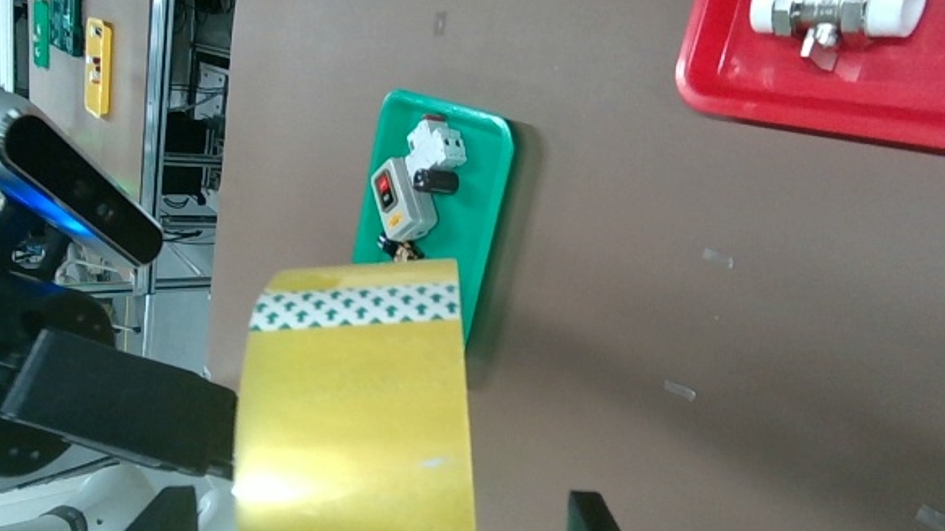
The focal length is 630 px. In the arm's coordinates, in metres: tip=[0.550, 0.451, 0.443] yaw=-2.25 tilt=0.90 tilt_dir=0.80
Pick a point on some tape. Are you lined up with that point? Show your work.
Tape: at (363, 486)
Spot straight below the gripper: (898, 336)
Offset right in the picture ≈ 0.038 m (as if seen from straight overhead; perspective puts the point's pixel left of the landing spot)
Offset up in the picture ≈ 0.024 m (as if seen from straight overhead; perspective puts the point's pixel below the landing spot)
Picture right, in the arm's axes = (cos(yaw), sin(yaw)) = (cos(-2.25), sin(-2.25)) = (-0.628, -0.778)
Picture up, in the arm's axes = (-sin(yaw), cos(yaw)) = (0.778, -0.628)
Move = offset right × picture right + offset up × picture up = 0.038 × (-0.628, -0.778) + 0.024 × (0.778, -0.628) = (-0.005, -0.045) m
Goal = tip + move = (0.550, 0.451) + (-0.005, -0.045) = (0.545, 0.406) m
Distance to move = √((-0.005)² + (-0.045)²) = 0.045 m
Lined up (within 0.02 m)? 0.045 ≥ 0.02, so no
